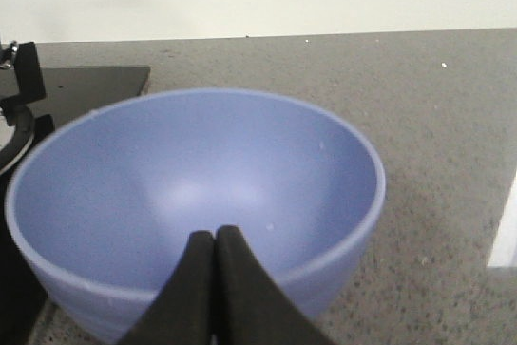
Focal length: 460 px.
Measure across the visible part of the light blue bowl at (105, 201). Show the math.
Real size ~ 13.2 cm
Opposite edges: (11, 234), (384, 185)
Apparent size = sqrt((384 - 11)**2 + (234 - 185)**2) = 376 px
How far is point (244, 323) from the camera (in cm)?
7.3
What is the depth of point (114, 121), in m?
0.246
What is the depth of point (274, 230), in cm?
24.4
